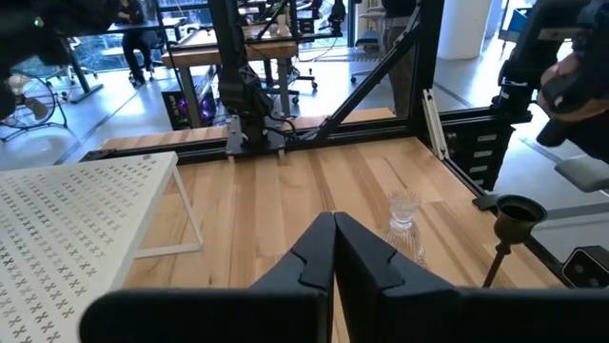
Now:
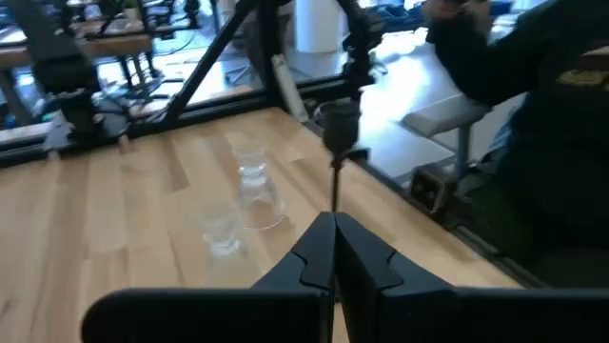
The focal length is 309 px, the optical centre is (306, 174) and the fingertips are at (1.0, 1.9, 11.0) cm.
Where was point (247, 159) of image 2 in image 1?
[402, 207]
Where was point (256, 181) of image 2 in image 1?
[404, 225]
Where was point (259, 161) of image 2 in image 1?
[412, 211]
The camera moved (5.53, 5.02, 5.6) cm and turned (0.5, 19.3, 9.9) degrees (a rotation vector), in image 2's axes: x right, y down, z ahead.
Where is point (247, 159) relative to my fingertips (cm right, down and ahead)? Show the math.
Match in image 1: (402, 207)
Lens distortion: small
With the camera's turn undone = (402, 207) rotated by (-0.5, -19.3, -9.9) degrees = (300, 201)
Parallax in x = 300 - 247 = 53 px
Pixels from centre = 300 - 306 = -6 px
Depth = (focal length × move right - pixels from centre × move ahead) / parallax = (309 × 5.53 - (-6) × 5.6) / 53 = (1708.77 - (-33.6)) / 53 = 1742.37 / 53 = 32.9 cm
Right of the camera = (x - centre x) × depth / focal length = (247 - 306) × 32.9 / 309 = -6.3 cm
Down from the camera = (y - centre y) × depth / focal length = (159 - 174) × 32.9 / 309 = -1.6 cm
From the fingertips = (right, down, depth) - fingertips = (-6.3, -1.6, 32.9) - (1.0, 1.9, 11.0) = (-7.3, -3.5, 21.9) cm
Between the fingers? no
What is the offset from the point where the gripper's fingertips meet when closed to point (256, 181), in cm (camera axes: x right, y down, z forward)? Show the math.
Match in image 1: (404, 225)
Lens distortion: small
With the camera's turn undone = (404, 225) rotated by (-0.5, -19.3, -9.9) degrees = (304, 217)
Parallax in x = 304 - 256 = 48 px
Pixels from centre = 304 - 306 = -2 px
Depth = (focal length × move right - pixels from centre × move ahead) / parallax = (309 × 5.53 - (-2) × 5.6) / 48 = (1708.77 - (-11.2)) / 48 = 1719.97 / 48 = 35.8 cm
Right of the camera = (x - centre x) × depth / focal length = (256 - 306) × 35.8 / 309 = -5.8 cm
Down from the camera = (y - centre y) × depth / focal length = (181 - 174) × 35.8 / 309 = 0.8 cm
From the fingertips = (right, down, depth) - fingertips = (-5.8, 0.8, 35.8) - (1.0, 1.9, 11.0) = (-6.8, -1.1, 24.8) cm
Between the fingers? no
